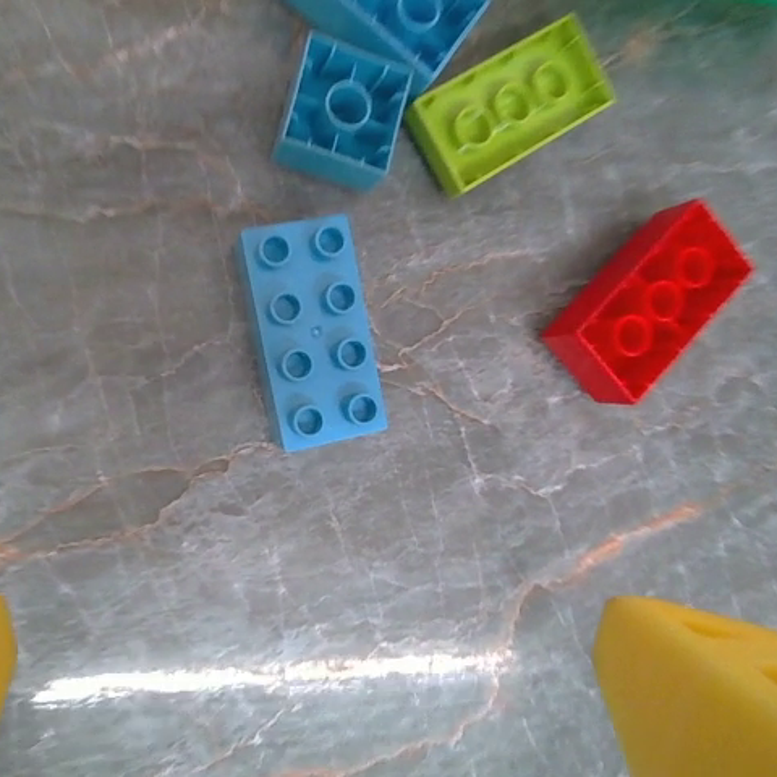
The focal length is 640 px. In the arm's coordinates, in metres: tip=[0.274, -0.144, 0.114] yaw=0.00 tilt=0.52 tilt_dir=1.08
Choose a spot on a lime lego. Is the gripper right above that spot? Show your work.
Lime lego: pixel (515, 99)
Where the gripper would land: (219, 506)
Gap right in the image ≈ 0.095 m
Gap up in the image ≈ 0.127 m
Image right, in the arm's axes = (cos(yaw), sin(yaw)) = (cos(0.00), sin(0.00)) = (1.000, 0.000)
Image up, in the arm's axes = (-sin(yaw), cos(yaw)) = (0.000, 1.000)
Move = gap right * image right + gap up * image up = 0.095 * (1.000, 0.000) + 0.127 * (0.000, 1.000) = (0.095, 0.127) m
Goal = tip + move = (0.274, -0.144) + (0.095, 0.127) = (0.369, -0.017) m
Distance to move = sqrt(0.095^2 + 0.127^2) = 0.159 m
Lined up (within 0.02 m)? 0.159 >= 0.02, so no
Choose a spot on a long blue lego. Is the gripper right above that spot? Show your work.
Long blue lego: pixel (311, 331)
Where the gripper would land: (219, 506)
Gap right in the image ≈ 0.024 m
Gap up in the image ≈ 0.052 m
Image right, in the arm's axes = (cos(yaw), sin(yaw)) = (cos(0.00), sin(0.00)) = (1.000, 0.000)
Image up, in the arm's axes = (-sin(yaw), cos(yaw)) = (0.000, 1.000)
Move = gap right * image right + gap up * image up = 0.024 * (1.000, 0.000) + 0.052 * (0.000, 1.000) = (0.024, 0.052) m
Goal = tip + move = (0.274, -0.144) + (0.024, 0.052) = (0.298, -0.092) m
Distance to move = sqrt(0.024^2 + 0.052^2) = 0.057 m
Lined up (within 0.02 m)? 0.057 >= 0.02, so no
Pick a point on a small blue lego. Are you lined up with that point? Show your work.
Small blue lego: pixel (343, 109)
Where the gripper would land: (219, 506)
Gap right in the image ≈ 0.035 m
Gap up in the image ≈ 0.116 m
Image right, in the arm's axes = (cos(yaw), sin(yaw)) = (cos(0.00), sin(0.00)) = (1.000, 0.000)
Image up, in the arm's axes = (-sin(yaw), cos(yaw)) = (0.000, 1.000)
Move = gap right * image right + gap up * image up = 0.035 * (1.000, 0.000) + 0.116 * (0.000, 1.000) = (0.035, 0.116) m
Goal = tip + move = (0.274, -0.144) + (0.035, 0.116) = (0.309, -0.028) m
Distance to move = sqrt(0.035^2 + 0.116^2) = 0.121 m
Lined up (within 0.02 m)? 0.121 >= 0.02, so no
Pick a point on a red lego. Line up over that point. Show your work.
Red lego: pixel (648, 300)
Where the gripper would land: (219, 506)
Gap right in the image ≈ 0.133 m
Gap up in the image ≈ 0.062 m
Image right, in the arm's axes = (cos(yaw), sin(yaw)) = (cos(0.00), sin(0.00)) = (1.000, 0.000)
Image up, in the arm's axes = (-sin(yaw), cos(yaw)) = (0.000, 1.000)
Move = gap right * image right + gap up * image up = 0.133 * (1.000, 0.000) + 0.062 * (0.000, 1.000) = (0.133, 0.062) m
Goal = tip + move = (0.274, -0.144) + (0.133, 0.062) = (0.407, -0.082) m
Distance to move = sqrt(0.133^2 + 0.062^2) = 0.147 m
Lined up before the move (within 0.02 m)? 0.147 >= 0.02, so no
